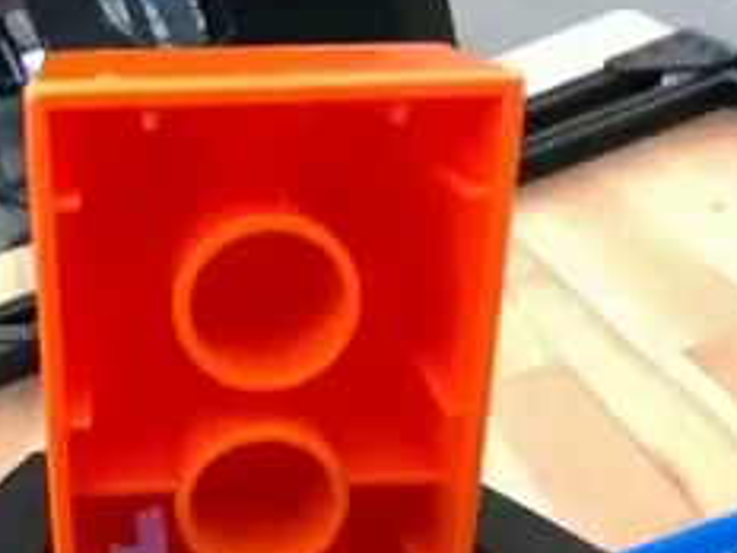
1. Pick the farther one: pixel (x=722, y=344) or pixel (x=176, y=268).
pixel (x=722, y=344)
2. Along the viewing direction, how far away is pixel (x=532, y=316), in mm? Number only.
571
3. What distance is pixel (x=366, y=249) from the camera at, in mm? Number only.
78
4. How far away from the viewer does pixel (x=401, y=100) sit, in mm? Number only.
74
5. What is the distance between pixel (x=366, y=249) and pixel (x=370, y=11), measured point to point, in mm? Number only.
2539
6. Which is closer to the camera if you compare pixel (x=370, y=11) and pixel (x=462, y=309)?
pixel (x=462, y=309)
